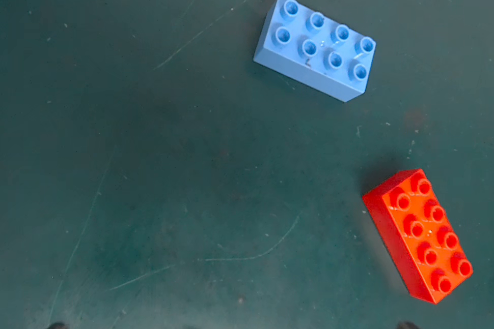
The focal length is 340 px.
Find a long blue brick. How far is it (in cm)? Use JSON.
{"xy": [308, 47], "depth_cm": 18.7}
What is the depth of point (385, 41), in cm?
22.1
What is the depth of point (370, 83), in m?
0.214
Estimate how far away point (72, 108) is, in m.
0.172
